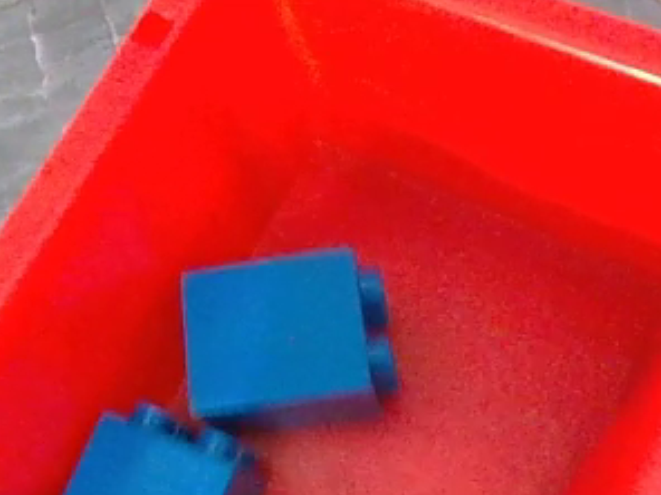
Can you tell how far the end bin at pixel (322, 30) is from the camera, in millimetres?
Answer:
Close to 182 mm.
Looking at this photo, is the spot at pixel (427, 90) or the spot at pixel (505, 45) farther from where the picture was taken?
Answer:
The more distant is the spot at pixel (427, 90).
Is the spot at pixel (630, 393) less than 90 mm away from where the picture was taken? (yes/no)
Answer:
No
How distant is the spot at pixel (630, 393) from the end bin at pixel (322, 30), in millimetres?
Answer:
98 mm
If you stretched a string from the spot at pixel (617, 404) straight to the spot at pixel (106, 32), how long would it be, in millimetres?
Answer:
Around 179 mm.
